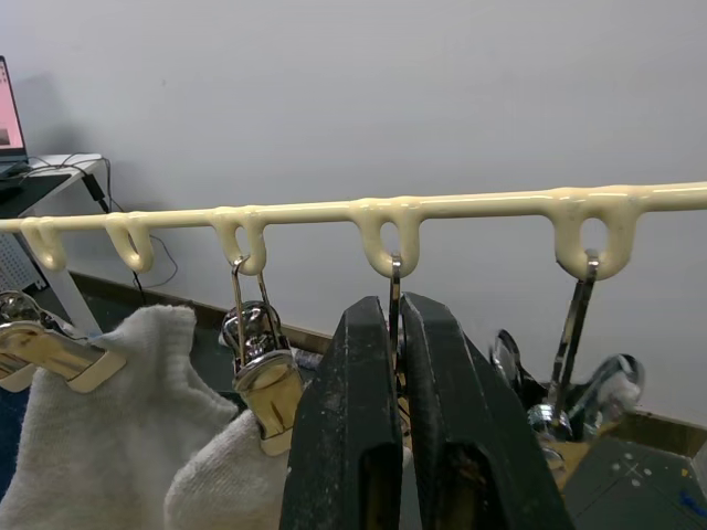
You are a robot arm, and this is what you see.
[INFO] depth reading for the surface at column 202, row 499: 5.6 inches
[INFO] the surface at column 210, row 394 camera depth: 7.0 inches
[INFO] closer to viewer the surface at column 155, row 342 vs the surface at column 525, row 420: the surface at column 525, row 420
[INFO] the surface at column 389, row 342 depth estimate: 3.1 inches
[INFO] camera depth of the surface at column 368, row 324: 3.3 inches
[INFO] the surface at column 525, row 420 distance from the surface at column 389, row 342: 1.0 inches
